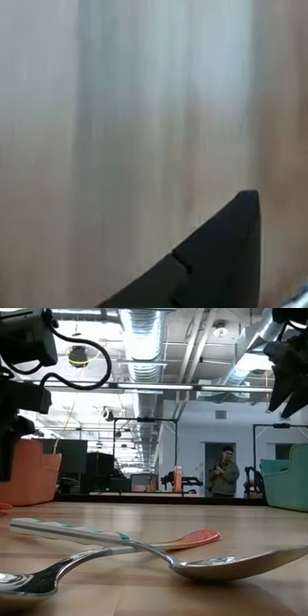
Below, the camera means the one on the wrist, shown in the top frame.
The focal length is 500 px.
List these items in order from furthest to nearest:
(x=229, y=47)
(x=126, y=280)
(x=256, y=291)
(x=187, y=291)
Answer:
(x=126, y=280) > (x=229, y=47) > (x=256, y=291) > (x=187, y=291)

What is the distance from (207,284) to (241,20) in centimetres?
9.1

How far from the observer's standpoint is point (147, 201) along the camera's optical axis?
0.508 ft

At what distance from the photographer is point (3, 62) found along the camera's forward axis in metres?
0.159

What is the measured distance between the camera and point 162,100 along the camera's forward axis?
0.148 metres

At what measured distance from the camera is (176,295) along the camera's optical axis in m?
0.064

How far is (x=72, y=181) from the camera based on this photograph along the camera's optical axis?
0.525 ft

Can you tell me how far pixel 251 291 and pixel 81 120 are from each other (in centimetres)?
8.7

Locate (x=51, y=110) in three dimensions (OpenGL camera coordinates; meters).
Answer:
(-0.029, 0.013, -0.158)

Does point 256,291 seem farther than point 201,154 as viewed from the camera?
No

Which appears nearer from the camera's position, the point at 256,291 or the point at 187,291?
the point at 187,291

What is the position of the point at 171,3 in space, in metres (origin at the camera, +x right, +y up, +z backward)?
(0.005, 0.042, -0.141)

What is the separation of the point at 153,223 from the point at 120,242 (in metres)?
0.012

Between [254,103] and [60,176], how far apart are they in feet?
0.207

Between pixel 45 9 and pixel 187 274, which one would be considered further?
pixel 45 9

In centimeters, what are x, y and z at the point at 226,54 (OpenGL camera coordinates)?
(2.1, 2.8, -14.0)

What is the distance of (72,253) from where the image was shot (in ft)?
0.541

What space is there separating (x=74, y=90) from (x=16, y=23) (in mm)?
25

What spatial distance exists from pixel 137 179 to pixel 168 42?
4.2 centimetres

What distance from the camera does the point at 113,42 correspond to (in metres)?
0.148

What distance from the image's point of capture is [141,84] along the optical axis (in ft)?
0.487

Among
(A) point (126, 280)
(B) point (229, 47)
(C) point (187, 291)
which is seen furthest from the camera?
(A) point (126, 280)

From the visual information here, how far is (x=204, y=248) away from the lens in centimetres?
7.7
